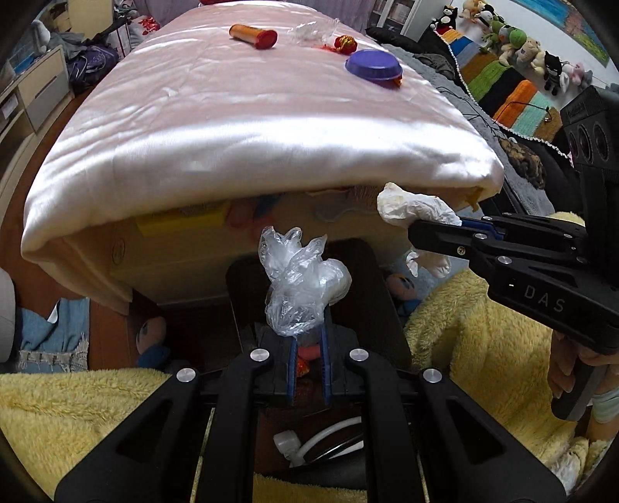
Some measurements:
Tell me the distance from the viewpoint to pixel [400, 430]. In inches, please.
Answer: 1.7
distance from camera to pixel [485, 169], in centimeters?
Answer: 20.9
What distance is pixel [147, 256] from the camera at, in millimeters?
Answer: 246
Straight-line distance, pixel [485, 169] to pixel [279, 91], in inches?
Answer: 9.3
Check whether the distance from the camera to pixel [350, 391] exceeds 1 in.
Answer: yes
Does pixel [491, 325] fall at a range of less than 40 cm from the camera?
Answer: yes
